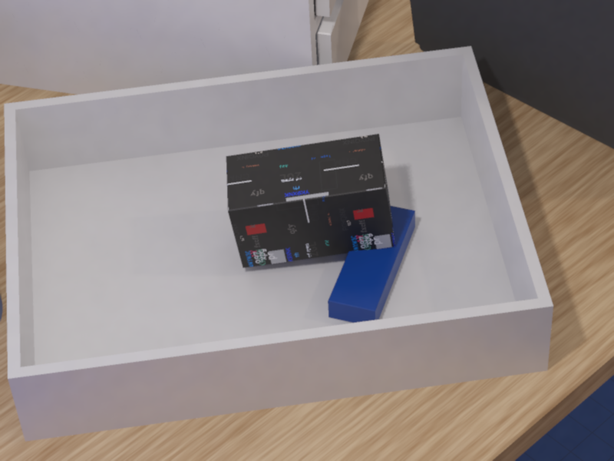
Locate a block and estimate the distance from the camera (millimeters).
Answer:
(371, 274), 1327 millimeters

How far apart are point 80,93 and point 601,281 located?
50.7cm

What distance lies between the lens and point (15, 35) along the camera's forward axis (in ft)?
4.905

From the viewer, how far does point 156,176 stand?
1446mm

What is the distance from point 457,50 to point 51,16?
0.356 meters

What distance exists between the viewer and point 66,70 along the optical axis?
1.510m

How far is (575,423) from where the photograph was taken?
7.356ft

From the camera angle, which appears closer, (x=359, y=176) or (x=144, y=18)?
(x=359, y=176)

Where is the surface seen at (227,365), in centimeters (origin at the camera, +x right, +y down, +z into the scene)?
(-5.8, 9.9, 122.6)

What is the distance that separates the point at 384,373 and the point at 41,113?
1.252 feet

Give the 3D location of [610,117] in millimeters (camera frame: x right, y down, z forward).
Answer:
(257, -95, 1416)

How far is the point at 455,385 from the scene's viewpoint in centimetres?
127.6

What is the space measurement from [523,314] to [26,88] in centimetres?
55.3

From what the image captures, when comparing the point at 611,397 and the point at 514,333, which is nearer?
the point at 514,333

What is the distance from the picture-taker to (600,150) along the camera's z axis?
1447 millimetres

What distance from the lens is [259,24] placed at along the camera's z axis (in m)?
1.414

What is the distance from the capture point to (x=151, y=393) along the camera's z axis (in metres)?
1.237

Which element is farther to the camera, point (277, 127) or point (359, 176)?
point (277, 127)
